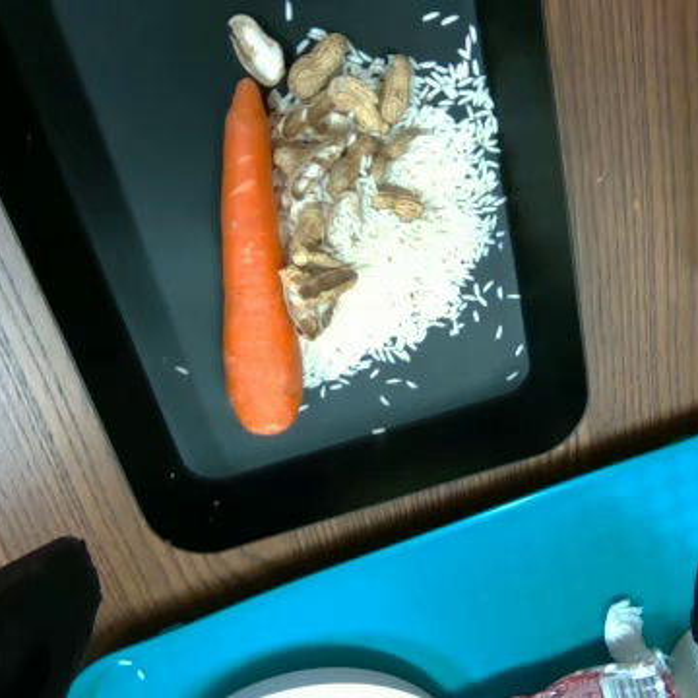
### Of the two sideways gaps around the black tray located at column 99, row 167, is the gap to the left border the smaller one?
yes

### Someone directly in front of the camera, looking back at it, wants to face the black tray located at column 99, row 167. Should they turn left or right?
right

